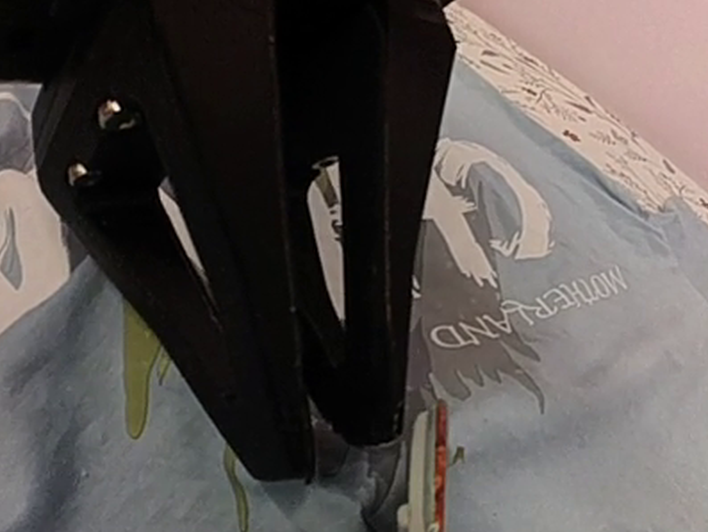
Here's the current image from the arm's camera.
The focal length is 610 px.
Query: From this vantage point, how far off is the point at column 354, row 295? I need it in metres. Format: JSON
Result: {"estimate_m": 0.105}
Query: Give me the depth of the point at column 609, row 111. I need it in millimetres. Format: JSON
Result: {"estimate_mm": 575}
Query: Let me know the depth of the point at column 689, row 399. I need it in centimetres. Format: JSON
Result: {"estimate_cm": 24.0}
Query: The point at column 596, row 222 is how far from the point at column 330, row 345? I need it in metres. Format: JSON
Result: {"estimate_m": 0.271}
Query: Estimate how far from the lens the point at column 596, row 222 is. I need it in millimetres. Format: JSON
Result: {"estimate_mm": 339}
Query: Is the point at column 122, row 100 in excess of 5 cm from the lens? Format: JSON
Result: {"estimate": true}
